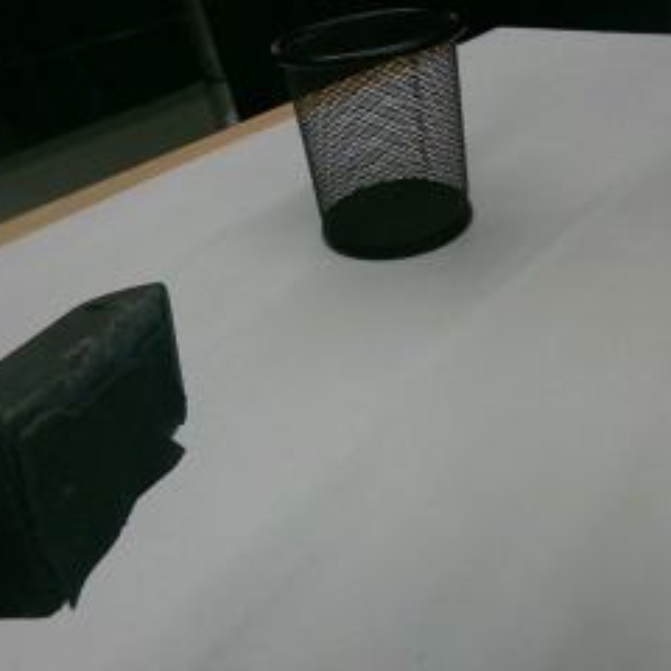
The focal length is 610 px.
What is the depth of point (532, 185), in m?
0.355
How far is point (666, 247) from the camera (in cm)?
28.5
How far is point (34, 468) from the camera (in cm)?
6.5
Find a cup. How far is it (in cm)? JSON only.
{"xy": [370, 62], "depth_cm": 24.9}
